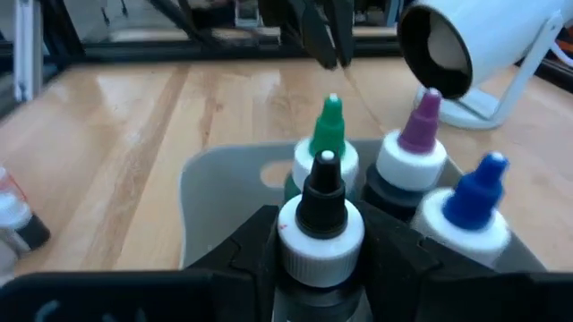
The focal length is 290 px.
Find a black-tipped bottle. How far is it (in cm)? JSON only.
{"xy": [322, 210], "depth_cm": 8.1}
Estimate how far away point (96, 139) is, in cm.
29.7
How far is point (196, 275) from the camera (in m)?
0.036
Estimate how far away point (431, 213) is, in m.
0.096
